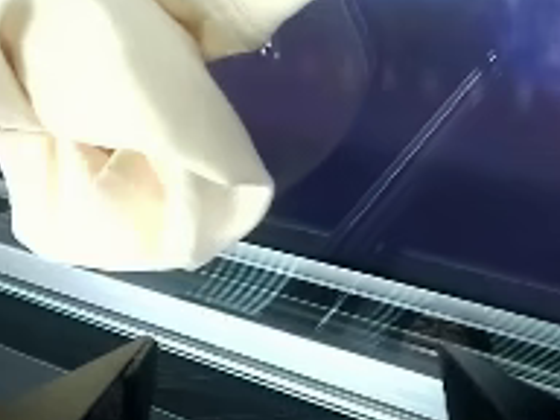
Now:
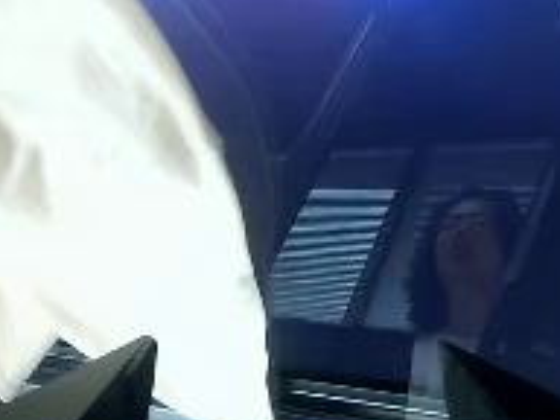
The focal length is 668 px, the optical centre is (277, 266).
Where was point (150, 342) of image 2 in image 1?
on the gripper
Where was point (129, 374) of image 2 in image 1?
on the gripper
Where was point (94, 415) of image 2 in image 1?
on the gripper
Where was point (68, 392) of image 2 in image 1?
on the gripper
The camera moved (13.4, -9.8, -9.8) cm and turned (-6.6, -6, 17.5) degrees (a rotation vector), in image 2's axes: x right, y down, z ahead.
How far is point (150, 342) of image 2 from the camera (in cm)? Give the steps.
Same point in image 1: it moves with the camera, so can't triangulate
Estimated depth ≈ 16.2 cm
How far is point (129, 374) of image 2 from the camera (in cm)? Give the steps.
Same point in image 1: it moves with the camera, so can't triangulate
Estimated depth ≈ 14.5 cm
